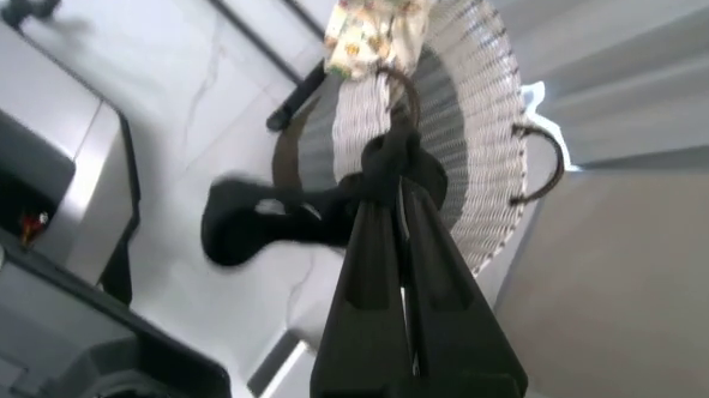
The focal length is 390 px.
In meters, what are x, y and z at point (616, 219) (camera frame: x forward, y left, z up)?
(1.189, -0.816, -0.065)

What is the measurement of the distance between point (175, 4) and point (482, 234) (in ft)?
2.622

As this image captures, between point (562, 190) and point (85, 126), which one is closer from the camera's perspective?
point (85, 126)

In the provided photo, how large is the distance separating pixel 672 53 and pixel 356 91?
86.0 centimetres

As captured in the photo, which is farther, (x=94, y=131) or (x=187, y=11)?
(x=187, y=11)

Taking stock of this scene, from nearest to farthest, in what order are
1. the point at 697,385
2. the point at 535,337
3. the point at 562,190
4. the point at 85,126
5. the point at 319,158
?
1. the point at 85,126
2. the point at 319,158
3. the point at 697,385
4. the point at 535,337
5. the point at 562,190

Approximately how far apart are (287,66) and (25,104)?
56.1cm

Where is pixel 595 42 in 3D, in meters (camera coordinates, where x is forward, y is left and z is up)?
(1.009, -0.638, 0.415)

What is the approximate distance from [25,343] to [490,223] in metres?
0.642

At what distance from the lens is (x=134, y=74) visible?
2.611 ft

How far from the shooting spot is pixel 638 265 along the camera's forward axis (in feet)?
3.491

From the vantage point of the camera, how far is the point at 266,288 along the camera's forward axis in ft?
2.992

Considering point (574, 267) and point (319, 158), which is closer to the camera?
point (319, 158)

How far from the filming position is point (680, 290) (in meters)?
0.962

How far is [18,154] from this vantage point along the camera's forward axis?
1.657 ft

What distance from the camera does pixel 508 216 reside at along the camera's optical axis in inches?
26.43

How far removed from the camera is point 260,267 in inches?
35.79

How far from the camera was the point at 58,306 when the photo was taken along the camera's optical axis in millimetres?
310

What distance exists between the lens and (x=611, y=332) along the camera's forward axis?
3.292ft

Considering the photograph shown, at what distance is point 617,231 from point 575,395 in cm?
50.6

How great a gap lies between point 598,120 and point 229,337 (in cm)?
123.7

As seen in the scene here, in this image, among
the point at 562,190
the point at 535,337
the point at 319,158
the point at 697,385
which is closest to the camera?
the point at 319,158

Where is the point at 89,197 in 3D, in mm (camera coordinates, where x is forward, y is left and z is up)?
(535, 366, 3)
